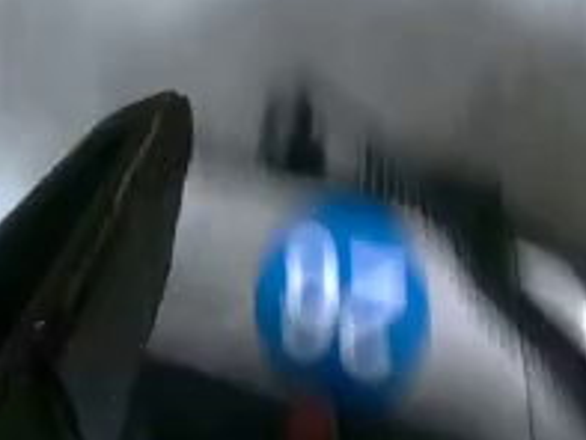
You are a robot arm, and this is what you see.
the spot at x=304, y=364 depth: 523 millimeters
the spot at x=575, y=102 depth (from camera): 655 millimeters
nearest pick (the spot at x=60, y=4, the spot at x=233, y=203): The spot at x=233, y=203
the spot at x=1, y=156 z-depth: 902 millimeters
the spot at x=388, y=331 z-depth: 498 millimeters
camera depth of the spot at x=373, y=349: 503 millimeters
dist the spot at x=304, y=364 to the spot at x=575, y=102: 278 millimeters
